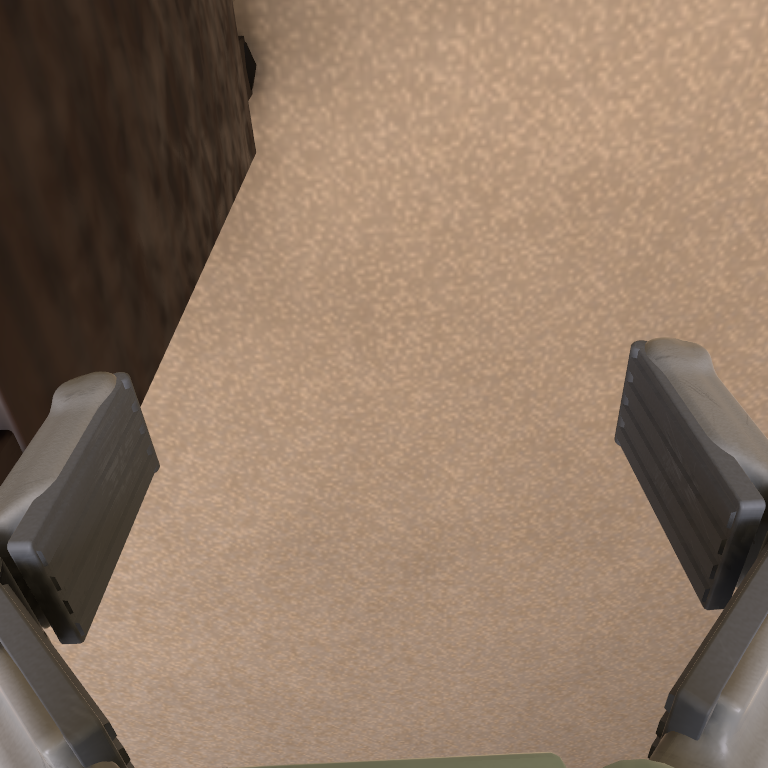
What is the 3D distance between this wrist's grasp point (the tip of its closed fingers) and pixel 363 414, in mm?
1058

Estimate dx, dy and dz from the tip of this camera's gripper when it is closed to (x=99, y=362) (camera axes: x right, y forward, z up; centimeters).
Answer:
(-13.4, 17.9, 1.4)

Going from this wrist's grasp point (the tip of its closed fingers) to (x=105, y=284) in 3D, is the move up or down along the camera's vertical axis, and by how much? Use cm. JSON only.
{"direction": "up", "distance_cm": 5.3}

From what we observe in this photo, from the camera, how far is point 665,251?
1022 millimetres

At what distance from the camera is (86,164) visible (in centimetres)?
31.3

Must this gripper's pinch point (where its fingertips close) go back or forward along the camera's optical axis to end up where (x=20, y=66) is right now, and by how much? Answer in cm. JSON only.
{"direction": "forward", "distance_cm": 12.3}

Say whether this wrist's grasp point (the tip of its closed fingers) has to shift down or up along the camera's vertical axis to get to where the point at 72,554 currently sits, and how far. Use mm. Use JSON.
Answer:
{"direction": "down", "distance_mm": 23}

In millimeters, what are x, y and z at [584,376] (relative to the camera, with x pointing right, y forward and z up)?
(346, 1155, 13)

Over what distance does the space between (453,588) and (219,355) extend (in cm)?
75.2

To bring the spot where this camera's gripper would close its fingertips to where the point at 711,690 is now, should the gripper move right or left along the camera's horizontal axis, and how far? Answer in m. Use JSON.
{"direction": "right", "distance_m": 0.035}

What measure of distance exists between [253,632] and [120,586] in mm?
320

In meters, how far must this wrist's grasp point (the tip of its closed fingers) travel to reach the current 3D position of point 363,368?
1.000

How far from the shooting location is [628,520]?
1.365 m

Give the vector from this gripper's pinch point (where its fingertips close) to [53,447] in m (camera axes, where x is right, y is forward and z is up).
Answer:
(-0.054, -0.026, -0.007)

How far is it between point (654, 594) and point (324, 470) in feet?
2.691

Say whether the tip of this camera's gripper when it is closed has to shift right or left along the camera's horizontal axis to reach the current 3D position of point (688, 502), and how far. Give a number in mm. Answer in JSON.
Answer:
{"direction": "right", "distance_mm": 49}

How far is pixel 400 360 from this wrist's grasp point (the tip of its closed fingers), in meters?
0.993

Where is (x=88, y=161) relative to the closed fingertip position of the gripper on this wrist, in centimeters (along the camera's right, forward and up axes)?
(-13.9, 17.9, 10.9)

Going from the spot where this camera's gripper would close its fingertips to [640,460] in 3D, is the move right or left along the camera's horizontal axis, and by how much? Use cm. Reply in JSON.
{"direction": "right", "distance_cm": 4.9}

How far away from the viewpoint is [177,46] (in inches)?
18.39
